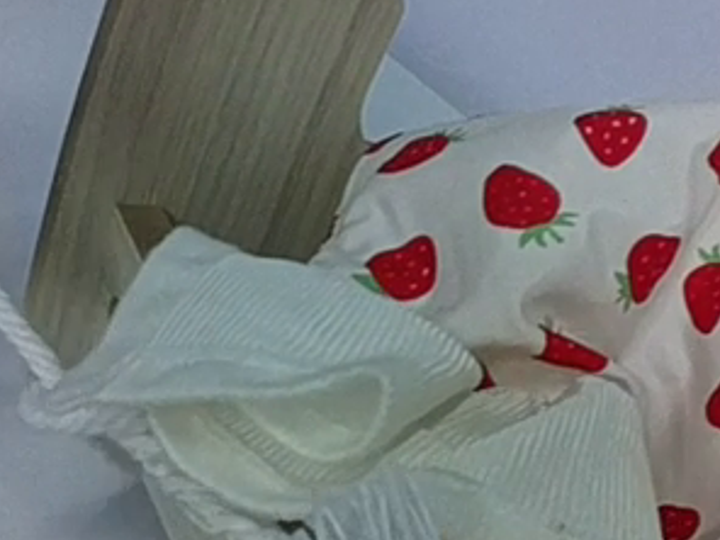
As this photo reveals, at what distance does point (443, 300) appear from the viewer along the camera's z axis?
16.7 centimetres

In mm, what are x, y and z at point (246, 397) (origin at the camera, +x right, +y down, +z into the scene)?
(-17, 19, 121)

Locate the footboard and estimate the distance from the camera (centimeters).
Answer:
(215, 76), 20.5 centimeters

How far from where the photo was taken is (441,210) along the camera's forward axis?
17.7cm

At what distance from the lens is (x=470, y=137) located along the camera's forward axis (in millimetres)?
189

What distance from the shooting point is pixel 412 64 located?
2.322 feet

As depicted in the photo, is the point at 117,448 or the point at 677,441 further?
the point at 117,448

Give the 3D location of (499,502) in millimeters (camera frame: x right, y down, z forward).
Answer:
(18, 31, 107)

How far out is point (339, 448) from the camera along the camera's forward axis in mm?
124

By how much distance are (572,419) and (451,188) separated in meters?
0.07

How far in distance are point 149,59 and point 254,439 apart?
0.352 ft

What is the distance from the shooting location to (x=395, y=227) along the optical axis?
18.3 centimetres

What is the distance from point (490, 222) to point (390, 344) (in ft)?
0.16

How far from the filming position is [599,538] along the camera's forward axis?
0.10m

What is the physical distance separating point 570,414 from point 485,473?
0.85 inches

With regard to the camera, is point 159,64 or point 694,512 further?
point 159,64

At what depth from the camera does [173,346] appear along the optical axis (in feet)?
0.42

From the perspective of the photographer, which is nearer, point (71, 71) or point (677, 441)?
point (677, 441)
